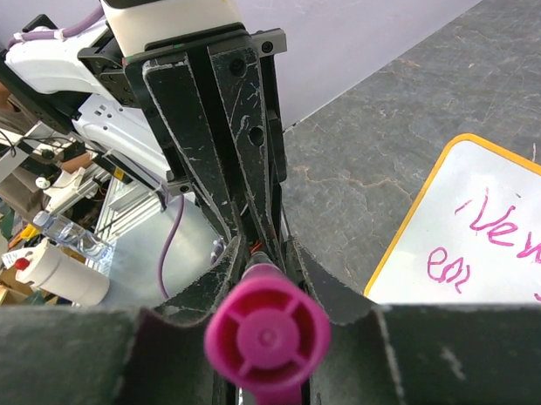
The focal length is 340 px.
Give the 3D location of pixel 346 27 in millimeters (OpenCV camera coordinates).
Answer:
(153, -351, 678)

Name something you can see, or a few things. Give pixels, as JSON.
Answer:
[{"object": "pink cap", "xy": [266, 334]}]

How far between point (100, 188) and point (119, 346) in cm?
134.3

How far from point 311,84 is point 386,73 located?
16.4 cm

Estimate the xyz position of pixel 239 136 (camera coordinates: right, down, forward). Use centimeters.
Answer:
(-1.5, -3.1, 16.2)

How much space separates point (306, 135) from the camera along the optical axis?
68.2 centimetres

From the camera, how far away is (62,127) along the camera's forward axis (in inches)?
17.93

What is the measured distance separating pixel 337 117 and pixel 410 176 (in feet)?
0.76

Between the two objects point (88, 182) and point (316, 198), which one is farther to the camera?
point (88, 182)

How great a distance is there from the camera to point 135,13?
0.492 ft

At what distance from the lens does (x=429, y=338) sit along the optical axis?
33mm

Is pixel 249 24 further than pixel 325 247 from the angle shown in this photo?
Yes

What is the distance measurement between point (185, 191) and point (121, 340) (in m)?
0.19

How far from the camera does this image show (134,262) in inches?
30.15

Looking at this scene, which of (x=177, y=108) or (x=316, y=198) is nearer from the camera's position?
(x=177, y=108)

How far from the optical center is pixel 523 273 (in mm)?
236

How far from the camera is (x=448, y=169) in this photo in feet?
0.98

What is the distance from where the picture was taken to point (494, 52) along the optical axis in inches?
20.68
